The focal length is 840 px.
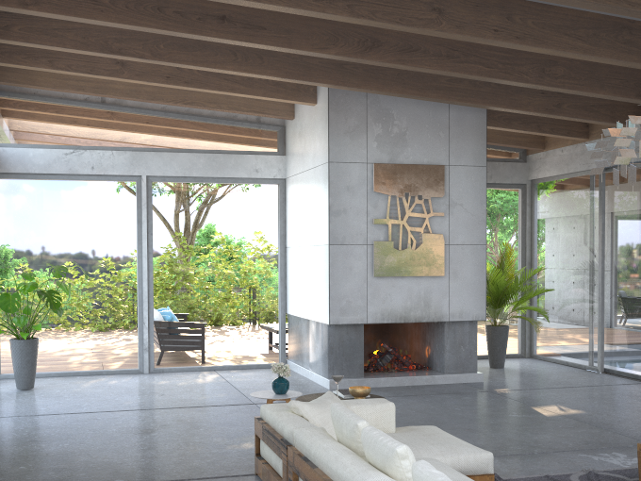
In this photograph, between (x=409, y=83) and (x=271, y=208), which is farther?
(x=271, y=208)

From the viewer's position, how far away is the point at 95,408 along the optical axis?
28.2 feet

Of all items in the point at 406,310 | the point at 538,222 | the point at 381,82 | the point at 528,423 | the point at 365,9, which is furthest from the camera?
the point at 538,222

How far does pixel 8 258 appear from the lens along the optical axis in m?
10.9

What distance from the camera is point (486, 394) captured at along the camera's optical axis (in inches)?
370

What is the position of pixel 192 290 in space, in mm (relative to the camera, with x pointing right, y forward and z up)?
(-1768, 11533, -687)

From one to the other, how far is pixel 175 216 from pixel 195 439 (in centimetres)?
491

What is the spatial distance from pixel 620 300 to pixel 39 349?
7665 millimetres

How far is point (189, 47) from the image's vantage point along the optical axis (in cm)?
884

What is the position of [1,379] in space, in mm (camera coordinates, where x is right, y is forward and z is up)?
(-4141, 10729, -1804)

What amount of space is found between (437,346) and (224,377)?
2788mm

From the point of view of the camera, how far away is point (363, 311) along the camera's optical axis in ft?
32.6

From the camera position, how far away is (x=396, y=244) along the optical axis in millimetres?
10053

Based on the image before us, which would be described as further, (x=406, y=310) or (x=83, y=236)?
(x=83, y=236)

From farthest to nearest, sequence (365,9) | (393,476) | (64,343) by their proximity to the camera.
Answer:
(64,343)
(365,9)
(393,476)

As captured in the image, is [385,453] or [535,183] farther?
[535,183]

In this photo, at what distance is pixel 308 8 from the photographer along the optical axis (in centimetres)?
676

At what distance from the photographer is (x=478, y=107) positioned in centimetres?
986

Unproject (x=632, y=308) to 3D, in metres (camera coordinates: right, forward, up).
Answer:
(3.99, 10.68, -0.88)

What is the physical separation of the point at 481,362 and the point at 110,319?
17.6 feet

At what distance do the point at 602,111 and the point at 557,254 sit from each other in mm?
2669

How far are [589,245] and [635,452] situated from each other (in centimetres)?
526

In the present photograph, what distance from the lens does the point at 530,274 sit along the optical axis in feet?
37.9
